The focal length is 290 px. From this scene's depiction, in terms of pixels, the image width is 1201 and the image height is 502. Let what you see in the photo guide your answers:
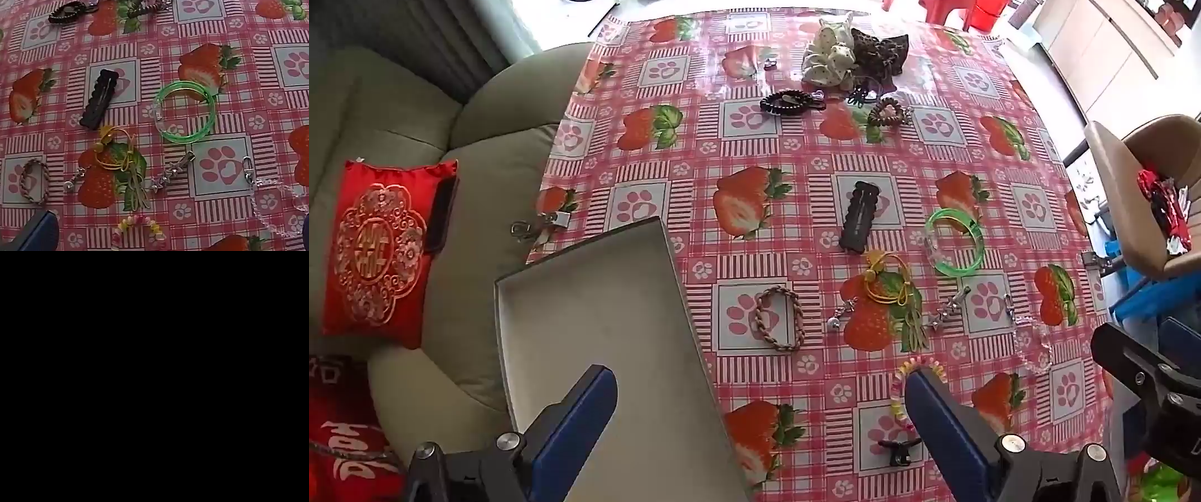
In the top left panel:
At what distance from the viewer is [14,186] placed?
1.159 feet

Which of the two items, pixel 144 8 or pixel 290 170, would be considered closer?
pixel 290 170

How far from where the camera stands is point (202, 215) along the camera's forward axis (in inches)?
12.05

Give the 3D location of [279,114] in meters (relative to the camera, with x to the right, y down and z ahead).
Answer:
(0.152, -0.014, 0.331)

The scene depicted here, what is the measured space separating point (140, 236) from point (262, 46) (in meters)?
0.291

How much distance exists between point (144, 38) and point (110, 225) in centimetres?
25.6

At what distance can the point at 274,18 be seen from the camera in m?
0.382

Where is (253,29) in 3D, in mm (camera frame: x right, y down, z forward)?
(139, -138, 379)

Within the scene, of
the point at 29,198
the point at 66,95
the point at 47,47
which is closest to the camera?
the point at 29,198

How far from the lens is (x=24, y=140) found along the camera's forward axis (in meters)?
0.375

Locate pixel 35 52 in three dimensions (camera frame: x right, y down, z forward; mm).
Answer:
(-191, -116, 427)

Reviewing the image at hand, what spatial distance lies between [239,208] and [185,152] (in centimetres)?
8.9

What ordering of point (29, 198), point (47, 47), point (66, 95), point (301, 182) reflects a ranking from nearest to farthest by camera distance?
1. point (301, 182)
2. point (29, 198)
3. point (66, 95)
4. point (47, 47)

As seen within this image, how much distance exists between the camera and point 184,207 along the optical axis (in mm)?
312

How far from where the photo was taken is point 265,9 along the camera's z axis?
1.283ft

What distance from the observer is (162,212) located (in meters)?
0.315

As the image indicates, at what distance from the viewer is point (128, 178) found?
334mm

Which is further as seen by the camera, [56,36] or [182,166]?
[56,36]

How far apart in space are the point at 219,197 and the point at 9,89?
343 mm

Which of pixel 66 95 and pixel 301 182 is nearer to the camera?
pixel 301 182

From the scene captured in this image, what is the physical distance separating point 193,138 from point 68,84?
192 millimetres

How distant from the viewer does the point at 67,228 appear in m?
0.324

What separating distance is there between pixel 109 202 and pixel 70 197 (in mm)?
50
